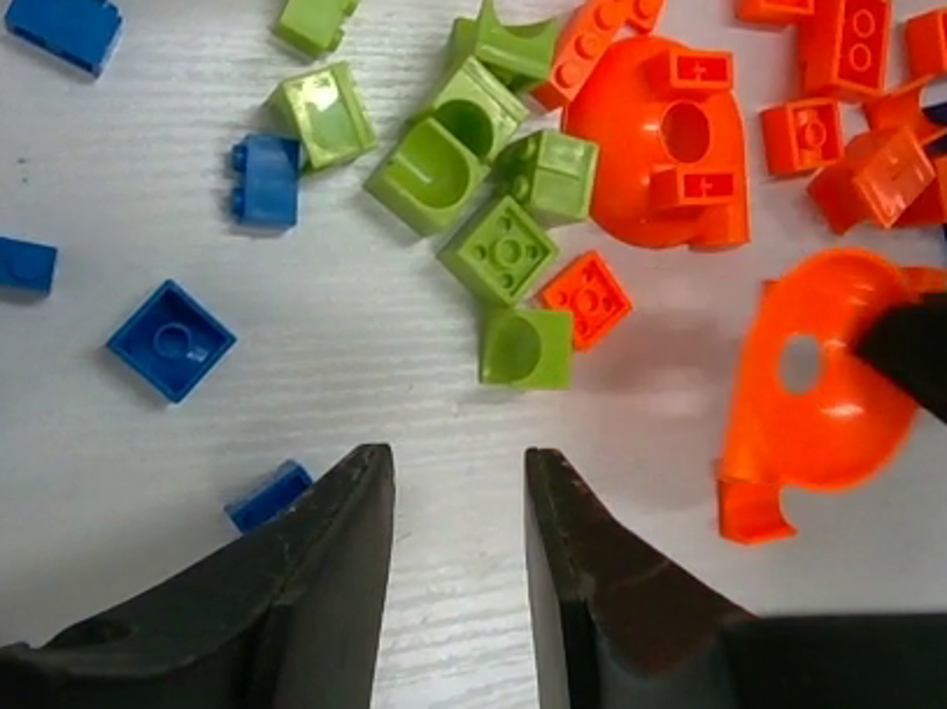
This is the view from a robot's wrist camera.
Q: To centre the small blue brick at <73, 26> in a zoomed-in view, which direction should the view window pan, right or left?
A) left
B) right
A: A) left
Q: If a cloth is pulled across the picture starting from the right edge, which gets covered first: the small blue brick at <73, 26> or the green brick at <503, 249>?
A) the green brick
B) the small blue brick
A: A) the green brick
